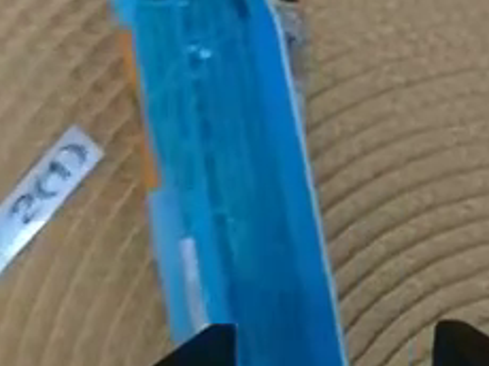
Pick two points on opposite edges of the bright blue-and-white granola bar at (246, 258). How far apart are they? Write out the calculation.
Physical span ≈ 3.1 cm
Endpoints: (157, 271), (323, 248)
Span in the image = √((323 - 157)² + (271 - 248)²) = 168 px
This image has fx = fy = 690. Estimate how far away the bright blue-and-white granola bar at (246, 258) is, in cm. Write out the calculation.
Distance = focal length × physical span / span in the image = 690 × 3.1 / 168 = 12.7 cm
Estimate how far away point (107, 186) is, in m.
0.145
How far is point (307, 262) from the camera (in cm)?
12.7
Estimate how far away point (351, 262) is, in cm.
15.0
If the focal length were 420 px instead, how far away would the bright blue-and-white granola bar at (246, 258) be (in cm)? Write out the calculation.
Distance = focal length × physical span / span in the image = 420 × 3.1 / 168 = 7.8 cm
